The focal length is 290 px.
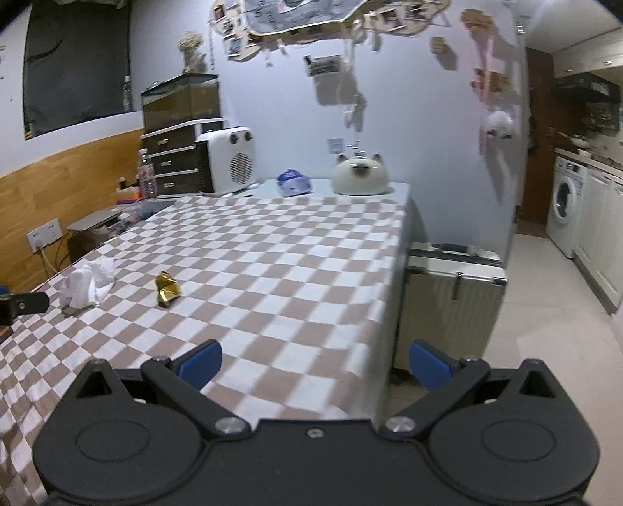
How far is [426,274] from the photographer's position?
0.859m

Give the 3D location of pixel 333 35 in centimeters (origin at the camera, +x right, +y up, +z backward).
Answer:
(5.3, 83.1, -77.4)

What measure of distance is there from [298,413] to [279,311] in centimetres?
15.9

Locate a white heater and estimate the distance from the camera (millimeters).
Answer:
(230, 160), 893 millimeters

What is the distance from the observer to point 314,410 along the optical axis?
0.234 m

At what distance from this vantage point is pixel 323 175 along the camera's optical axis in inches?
42.08

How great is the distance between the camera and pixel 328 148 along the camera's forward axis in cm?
101.2

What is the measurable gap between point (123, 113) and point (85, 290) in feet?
4.266

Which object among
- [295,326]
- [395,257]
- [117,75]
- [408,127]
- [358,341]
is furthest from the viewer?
[117,75]

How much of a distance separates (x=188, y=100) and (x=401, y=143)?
0.806 m

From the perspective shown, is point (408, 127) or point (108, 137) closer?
point (408, 127)

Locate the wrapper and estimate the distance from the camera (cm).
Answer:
[166,290], 40.5 cm

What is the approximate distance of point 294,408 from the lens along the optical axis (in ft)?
0.785

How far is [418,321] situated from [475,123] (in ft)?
2.342

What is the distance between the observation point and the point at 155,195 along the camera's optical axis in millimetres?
1081

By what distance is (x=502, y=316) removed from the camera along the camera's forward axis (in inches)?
55.30

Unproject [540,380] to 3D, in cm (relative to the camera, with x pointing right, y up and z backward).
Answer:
(7.1, -3.5, -6.7)

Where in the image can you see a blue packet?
(294, 183)

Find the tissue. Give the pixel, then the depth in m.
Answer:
(90, 282), 0.399 m

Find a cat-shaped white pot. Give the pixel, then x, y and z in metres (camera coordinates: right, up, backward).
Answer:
[362, 177], at (0.129, 0.269, -0.804)

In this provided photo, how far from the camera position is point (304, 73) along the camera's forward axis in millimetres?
887

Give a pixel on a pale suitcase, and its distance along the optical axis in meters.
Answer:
[452, 296], 0.860 meters

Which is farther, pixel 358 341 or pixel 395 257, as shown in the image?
pixel 395 257
